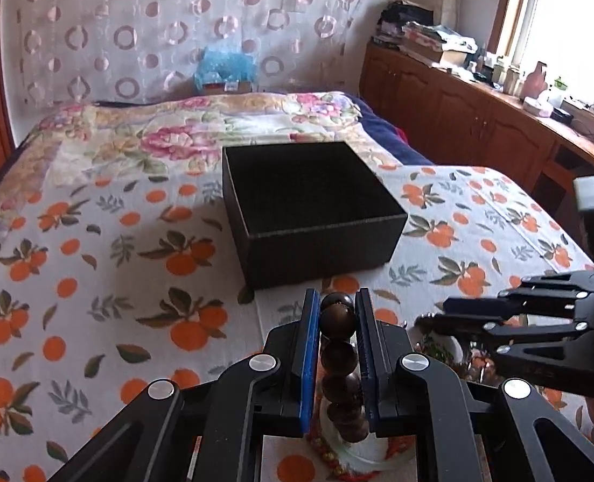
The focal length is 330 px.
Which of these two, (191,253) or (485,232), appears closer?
(191,253)

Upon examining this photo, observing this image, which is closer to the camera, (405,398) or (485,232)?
(405,398)

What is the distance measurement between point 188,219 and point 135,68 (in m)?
1.891

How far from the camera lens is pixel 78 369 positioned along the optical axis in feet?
0.587

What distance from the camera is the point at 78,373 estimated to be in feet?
0.582

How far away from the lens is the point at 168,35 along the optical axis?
158.1 centimetres

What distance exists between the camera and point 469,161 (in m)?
1.444

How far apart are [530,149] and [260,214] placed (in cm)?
133.0

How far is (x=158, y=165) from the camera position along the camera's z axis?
0.901m

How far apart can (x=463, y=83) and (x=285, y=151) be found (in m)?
1.499

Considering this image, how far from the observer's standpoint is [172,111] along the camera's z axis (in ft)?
3.953

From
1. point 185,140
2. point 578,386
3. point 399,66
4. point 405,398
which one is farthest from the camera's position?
point 399,66

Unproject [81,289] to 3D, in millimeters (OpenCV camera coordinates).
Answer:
(-177, 42, 227)

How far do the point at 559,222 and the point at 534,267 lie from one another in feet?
4.675

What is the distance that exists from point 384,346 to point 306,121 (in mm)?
1283

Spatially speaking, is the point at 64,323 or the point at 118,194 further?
the point at 118,194

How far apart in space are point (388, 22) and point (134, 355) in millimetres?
2354

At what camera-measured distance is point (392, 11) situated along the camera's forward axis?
1.749 meters

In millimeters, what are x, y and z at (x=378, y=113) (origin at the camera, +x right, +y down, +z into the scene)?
(541, -867, 2082)

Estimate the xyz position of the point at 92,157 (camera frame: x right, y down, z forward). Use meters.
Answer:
(-0.680, -0.255, 0.913)

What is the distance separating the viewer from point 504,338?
0.551 feet

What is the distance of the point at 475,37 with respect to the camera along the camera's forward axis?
5.159ft

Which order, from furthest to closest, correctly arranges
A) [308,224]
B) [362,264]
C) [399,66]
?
1. [399,66]
2. [308,224]
3. [362,264]
